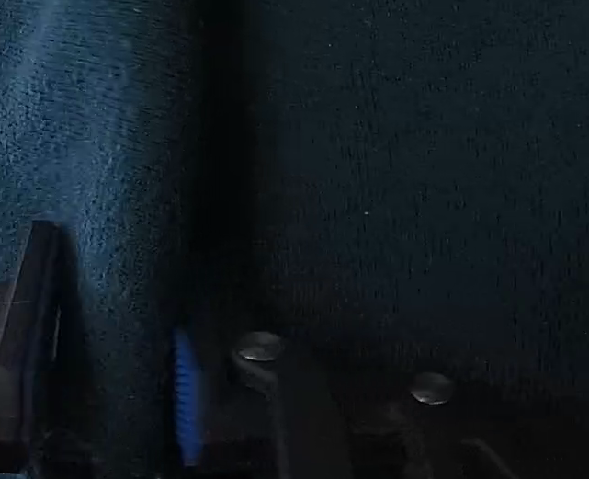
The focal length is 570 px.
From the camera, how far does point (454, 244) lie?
0.104 metres

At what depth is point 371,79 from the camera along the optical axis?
108 mm

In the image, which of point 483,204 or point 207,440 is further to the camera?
point 483,204

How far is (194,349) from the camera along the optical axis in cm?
8.7

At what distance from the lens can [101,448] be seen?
0.098 meters

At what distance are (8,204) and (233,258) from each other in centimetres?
5.3

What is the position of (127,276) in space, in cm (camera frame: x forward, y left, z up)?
(9.8, 2.9, -0.7)

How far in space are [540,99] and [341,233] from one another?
0.150 ft

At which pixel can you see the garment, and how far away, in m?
(488, 18), 0.097 m

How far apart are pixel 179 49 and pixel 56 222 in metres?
0.043

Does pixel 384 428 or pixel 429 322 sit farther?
pixel 429 322

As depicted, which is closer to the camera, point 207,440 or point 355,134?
point 207,440

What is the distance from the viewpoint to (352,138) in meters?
0.111

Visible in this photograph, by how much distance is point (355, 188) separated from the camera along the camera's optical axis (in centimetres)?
11.1

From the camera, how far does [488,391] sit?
0.324 ft

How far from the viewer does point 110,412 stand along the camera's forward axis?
0.097 m

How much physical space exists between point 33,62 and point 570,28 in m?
0.112

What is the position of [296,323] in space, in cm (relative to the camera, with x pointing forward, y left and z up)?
(11.4, -0.1, -1.7)
